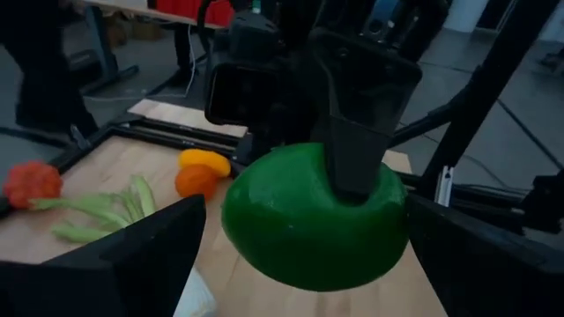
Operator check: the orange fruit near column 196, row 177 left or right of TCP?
left
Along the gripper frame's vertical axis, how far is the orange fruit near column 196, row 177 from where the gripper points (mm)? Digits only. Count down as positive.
150
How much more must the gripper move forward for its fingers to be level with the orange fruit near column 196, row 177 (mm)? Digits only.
382
